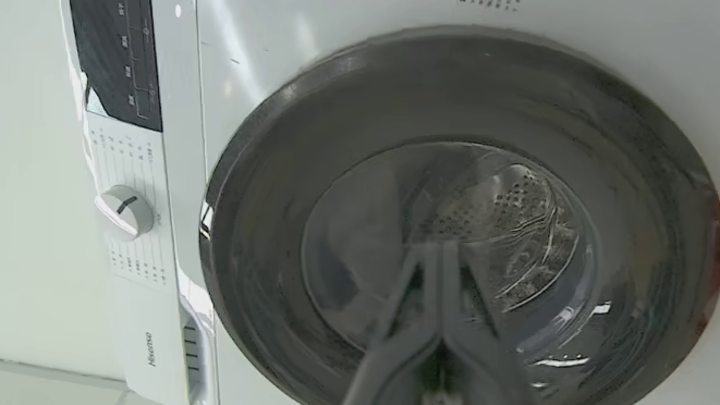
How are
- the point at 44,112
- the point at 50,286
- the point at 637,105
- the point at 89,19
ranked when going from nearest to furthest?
the point at 637,105
the point at 89,19
the point at 44,112
the point at 50,286

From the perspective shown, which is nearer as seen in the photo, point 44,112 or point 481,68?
point 481,68

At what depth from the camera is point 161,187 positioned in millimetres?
544

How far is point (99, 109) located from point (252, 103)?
14.9 cm

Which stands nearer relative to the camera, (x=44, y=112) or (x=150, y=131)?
(x=150, y=131)

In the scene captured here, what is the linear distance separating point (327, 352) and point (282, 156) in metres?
0.25

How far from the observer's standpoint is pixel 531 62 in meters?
0.38

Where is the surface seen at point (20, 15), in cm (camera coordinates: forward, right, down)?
(108.2, -62.4, -34.4)

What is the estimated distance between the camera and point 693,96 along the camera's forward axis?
16.24 inches

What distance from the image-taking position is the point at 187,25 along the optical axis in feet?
1.51

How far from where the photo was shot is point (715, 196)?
0.41 metres

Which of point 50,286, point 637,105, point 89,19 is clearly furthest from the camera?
point 50,286

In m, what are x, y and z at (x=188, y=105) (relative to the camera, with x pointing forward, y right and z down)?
(0.493, -0.147, -0.084)

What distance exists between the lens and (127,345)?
2.197 ft

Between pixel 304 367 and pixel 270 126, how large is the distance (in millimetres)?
291

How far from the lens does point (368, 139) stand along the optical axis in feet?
1.47

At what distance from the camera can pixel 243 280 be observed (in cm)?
53.3

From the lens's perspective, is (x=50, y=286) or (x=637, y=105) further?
(x=50, y=286)

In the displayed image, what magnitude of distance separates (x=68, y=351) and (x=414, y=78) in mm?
1479

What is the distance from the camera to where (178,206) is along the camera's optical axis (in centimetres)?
54.9

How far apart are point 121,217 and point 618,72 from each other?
1.564 feet

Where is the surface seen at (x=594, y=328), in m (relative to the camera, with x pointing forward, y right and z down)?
(0.512, 0.236, 0.127)

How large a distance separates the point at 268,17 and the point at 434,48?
0.457 ft
